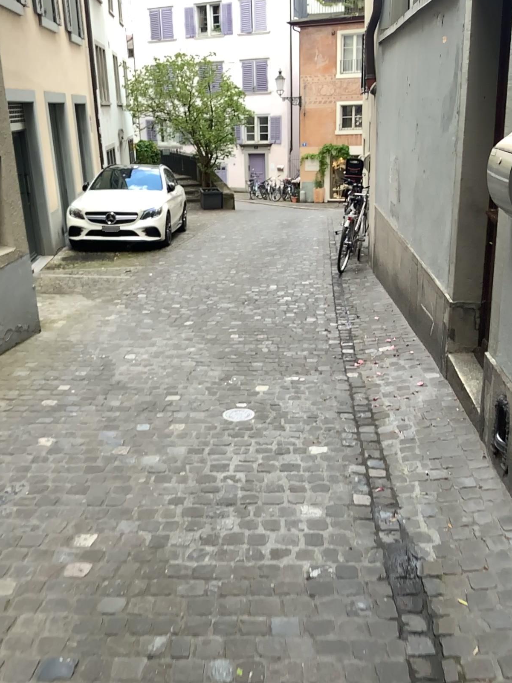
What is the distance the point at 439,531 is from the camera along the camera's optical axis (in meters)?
2.75

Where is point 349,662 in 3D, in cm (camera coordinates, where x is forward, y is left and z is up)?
(210, -29, -98)

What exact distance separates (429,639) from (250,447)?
1.57 m

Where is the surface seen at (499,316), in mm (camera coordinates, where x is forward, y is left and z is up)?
(3149, -1115, 113)

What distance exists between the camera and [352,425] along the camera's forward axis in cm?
384

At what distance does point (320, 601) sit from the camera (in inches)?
93.6

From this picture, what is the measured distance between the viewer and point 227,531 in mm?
2826

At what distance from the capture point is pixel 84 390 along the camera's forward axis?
4.43 metres

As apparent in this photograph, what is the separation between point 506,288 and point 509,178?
0.58 metres

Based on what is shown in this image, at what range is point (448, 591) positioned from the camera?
2377mm

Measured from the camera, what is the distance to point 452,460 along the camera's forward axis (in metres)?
3.30

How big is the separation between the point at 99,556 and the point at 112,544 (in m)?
0.09

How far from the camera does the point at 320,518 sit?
291 cm

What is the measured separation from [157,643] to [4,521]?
1.06 meters

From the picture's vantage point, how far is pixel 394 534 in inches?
109

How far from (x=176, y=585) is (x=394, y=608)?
2.53 feet

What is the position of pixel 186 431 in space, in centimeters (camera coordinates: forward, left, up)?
(378, 39, -50)
